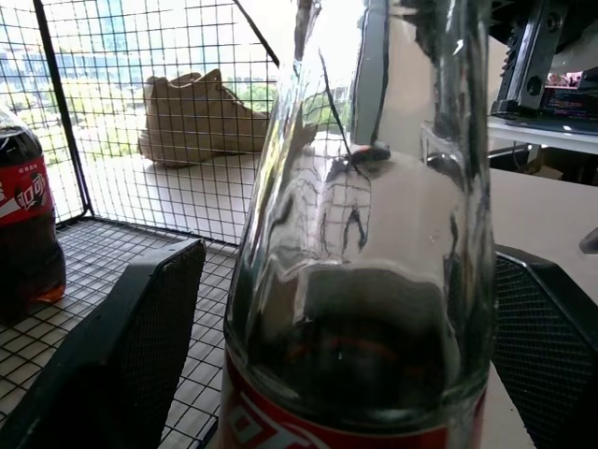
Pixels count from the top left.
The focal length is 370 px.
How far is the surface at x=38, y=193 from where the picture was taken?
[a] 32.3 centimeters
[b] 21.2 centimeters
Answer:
[b]
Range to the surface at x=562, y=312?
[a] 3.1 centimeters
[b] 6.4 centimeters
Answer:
[b]
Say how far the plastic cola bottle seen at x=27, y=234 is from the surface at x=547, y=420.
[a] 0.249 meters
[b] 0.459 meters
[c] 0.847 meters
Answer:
[a]
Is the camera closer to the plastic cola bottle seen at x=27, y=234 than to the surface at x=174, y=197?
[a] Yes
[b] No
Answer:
[a]
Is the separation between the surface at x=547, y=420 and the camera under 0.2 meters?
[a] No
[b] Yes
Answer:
[b]
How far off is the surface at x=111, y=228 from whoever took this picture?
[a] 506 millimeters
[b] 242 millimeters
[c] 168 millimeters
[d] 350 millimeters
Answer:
[d]
